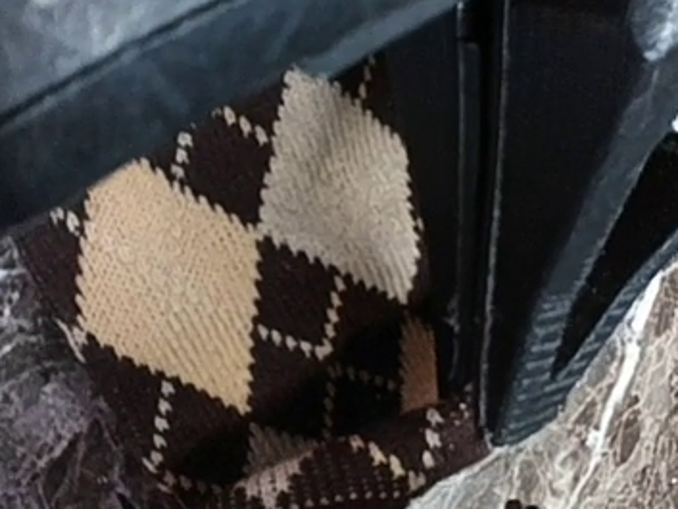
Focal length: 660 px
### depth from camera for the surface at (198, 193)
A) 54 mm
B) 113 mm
B) 113 mm

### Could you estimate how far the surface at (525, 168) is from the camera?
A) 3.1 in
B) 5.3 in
A) 3.1 in

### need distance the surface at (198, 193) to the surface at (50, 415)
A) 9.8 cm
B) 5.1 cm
B) 5.1 cm

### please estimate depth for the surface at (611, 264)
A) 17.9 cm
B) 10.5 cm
B) 10.5 cm

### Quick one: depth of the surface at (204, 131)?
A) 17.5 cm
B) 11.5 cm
B) 11.5 cm

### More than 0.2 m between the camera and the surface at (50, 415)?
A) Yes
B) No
B) No

